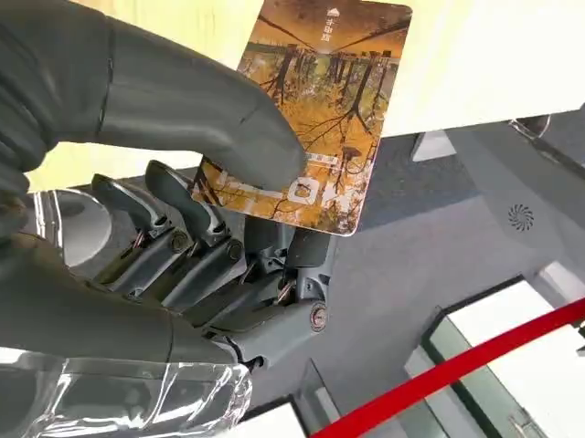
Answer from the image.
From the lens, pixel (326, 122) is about 4.8 in away.
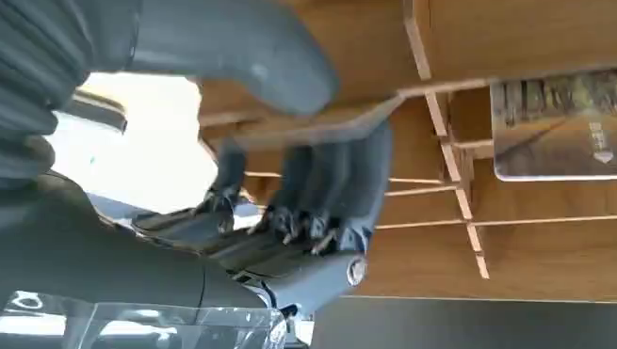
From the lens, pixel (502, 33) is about 5.1 in away.
